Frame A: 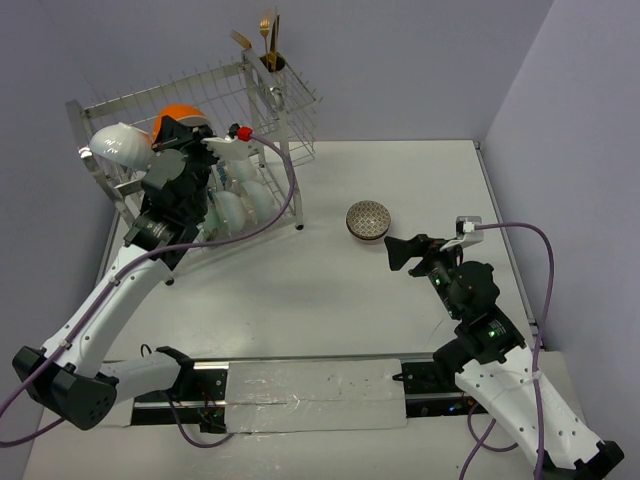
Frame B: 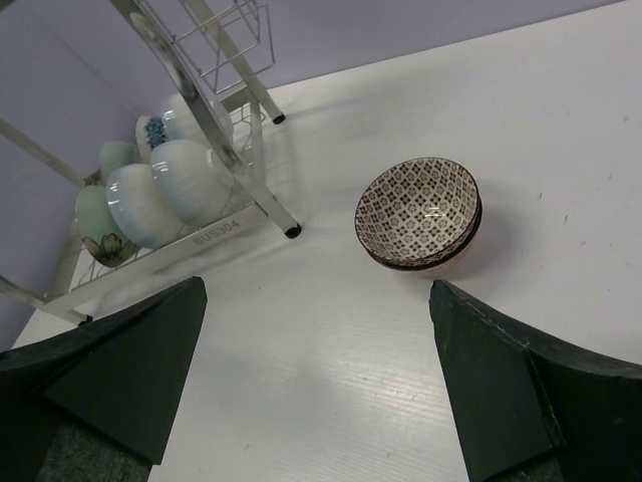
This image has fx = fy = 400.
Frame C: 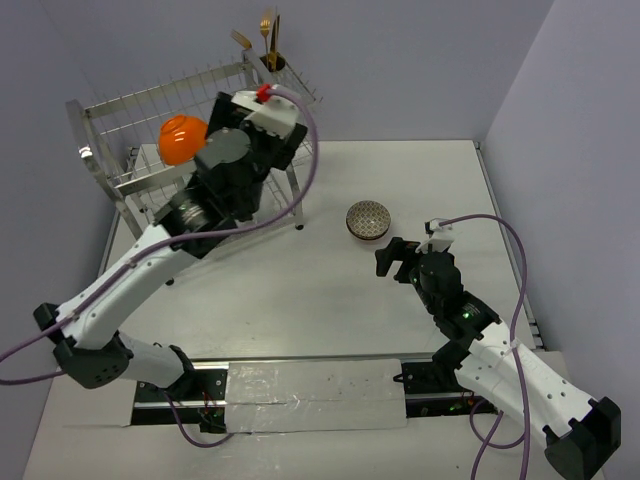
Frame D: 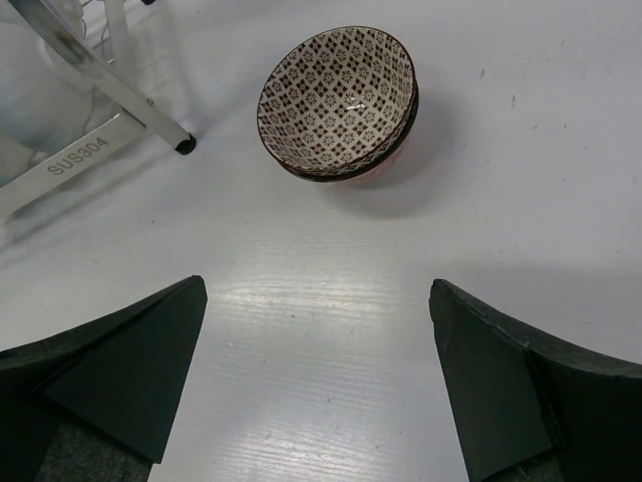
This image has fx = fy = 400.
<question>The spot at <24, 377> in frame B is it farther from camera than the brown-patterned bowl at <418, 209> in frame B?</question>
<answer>no</answer>
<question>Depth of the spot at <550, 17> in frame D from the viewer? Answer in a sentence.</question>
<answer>The estimated depth of the spot at <550, 17> in frame D from the camera is 31.8 cm.</answer>
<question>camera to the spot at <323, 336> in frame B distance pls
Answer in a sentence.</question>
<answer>As far as I can tell, the spot at <323, 336> in frame B is 42.0 cm from the camera.</answer>
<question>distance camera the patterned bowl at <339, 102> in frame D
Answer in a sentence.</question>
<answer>Along the camera's viewing axis, the patterned bowl at <339, 102> in frame D is 32.7 cm out.</answer>
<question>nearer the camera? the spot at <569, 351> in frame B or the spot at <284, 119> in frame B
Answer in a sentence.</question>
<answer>Looking at the spot at <569, 351> in frame B and the spot at <284, 119> in frame B, what sits nearer the lens is the spot at <569, 351> in frame B.</answer>
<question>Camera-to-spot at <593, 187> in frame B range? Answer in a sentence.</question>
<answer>The distance between the lens and the spot at <593, 187> in frame B is 37.7 cm.</answer>
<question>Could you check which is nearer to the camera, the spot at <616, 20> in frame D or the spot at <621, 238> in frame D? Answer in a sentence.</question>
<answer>Comparing the spot at <616, 20> in frame D and the spot at <621, 238> in frame D, the smaller distance from the camera belongs to the spot at <621, 238> in frame D.</answer>
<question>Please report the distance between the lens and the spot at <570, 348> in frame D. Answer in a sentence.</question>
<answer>The spot at <570, 348> in frame D is at a depth of 8.4 cm.</answer>
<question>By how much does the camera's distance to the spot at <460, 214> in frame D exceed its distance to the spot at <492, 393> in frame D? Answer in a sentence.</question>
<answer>The depth gap between the spot at <492, 393> in frame D and the farther spot at <460, 214> in frame D is 20.1 cm.</answer>
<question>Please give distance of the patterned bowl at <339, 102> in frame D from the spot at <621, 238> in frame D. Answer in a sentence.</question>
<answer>Measured in 3D, the distance from the patterned bowl at <339, 102> in frame D to the spot at <621, 238> in frame D is 22.6 cm.</answer>
